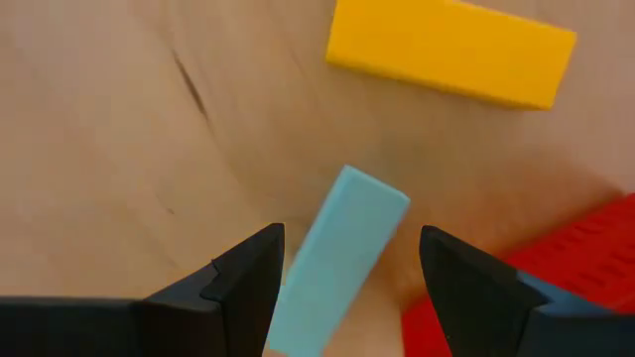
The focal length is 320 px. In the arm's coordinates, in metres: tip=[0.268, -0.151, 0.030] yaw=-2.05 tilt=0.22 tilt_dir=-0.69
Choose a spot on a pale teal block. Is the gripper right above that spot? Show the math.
Pale teal block: at (342, 252)
Where the gripper would land: (340, 214)
Offset right in the image ≈ 0.002 m
Offset up in the image ≈ -0.018 m
Image right, in the arm's axes = (cos(yaw), sin(yaw)) = (cos(-2.05), sin(-2.05)) = (-0.461, -0.887)
Image up, in the arm's axes = (-sin(yaw), cos(yaw)) = (0.887, -0.461)
Move = offset right * image right + offset up * image up = 0.002 * (-0.461, -0.887) + (-0.018) * (0.887, -0.461) = (-0.017, 0.007) m
Target = tip + move = (0.268, -0.151) + (-0.017, 0.007) = (0.251, -0.144) m
Length of the move = sqrt((-0.017)^2 + 0.007^2) = 0.018 m
Lined up (within 0.02 m)? 0.018 < 0.02, so yes
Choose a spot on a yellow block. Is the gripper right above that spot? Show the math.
Yellow block: at (451, 50)
Where the gripper would land: (340, 214)
Offset right in the image ≈ 0.042 m
Offset up in the image ≈ 0.068 m
Image right, in the arm's axes = (cos(yaw), sin(yaw)) = (cos(-2.05), sin(-2.05)) = (-0.461, -0.887)
Image up, in the arm's axes = (-sin(yaw), cos(yaw)) = (0.887, -0.461)
Move = offset right * image right + offset up * image up = 0.042 * (-0.461, -0.887) + 0.068 * (0.887, -0.461) = (0.041, -0.069) m
Target = tip + move = (0.268, -0.151) + (0.041, -0.069) = (0.309, -0.220) m
Length of the move = sqrt(0.041^2 + (-0.069)^2) = 0.080 m
Lined up (within 0.02 m)? 0.080 >= 0.02, so no
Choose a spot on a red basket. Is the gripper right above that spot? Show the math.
Red basket: at (585, 268)
Where the gripper would land: (340, 214)
Offset right in the image ≈ 0.100 m
Offset up in the image ≈ -0.020 m
Image right, in the arm's axes = (cos(yaw), sin(yaw)) = (cos(-2.05), sin(-2.05)) = (-0.461, -0.887)
Image up, in the arm's axes = (-sin(yaw), cos(yaw)) = (0.887, -0.461)
Move = offset right * image right + offset up * image up = 0.100 * (-0.461, -0.887) + (-0.020) * (0.887, -0.461) = (-0.064, -0.079) m
Target = tip + move = (0.268, -0.151) + (-0.064, -0.079) = (0.204, -0.230) m
Length of the move = sqrt((-0.064)^2 + (-0.079)^2) = 0.102 m
Lined up (within 0.02 m)? 0.102 >= 0.02, so no
